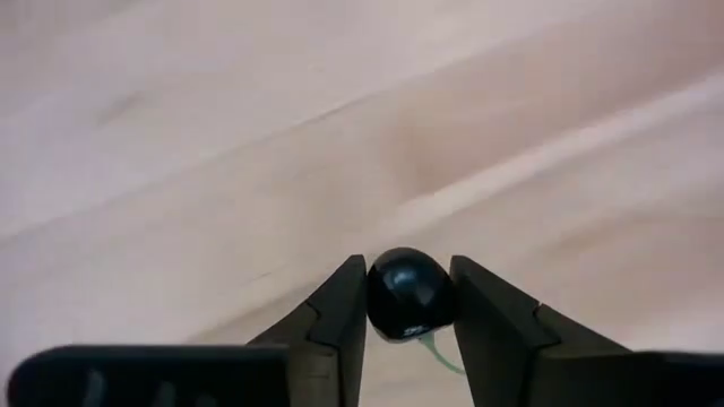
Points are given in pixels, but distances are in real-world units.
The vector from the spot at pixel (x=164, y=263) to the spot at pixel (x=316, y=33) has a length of 10.9 cm.
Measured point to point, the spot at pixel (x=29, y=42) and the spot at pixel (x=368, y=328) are 16.9 cm apart.
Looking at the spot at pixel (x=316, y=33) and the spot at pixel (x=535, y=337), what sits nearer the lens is the spot at pixel (x=535, y=337).
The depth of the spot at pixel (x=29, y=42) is 13.5 cm.
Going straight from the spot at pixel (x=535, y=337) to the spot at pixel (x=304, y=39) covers 13.5 cm.
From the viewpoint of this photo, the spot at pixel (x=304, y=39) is 14.7 cm away.
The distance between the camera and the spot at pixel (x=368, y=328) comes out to 15.1 cm.
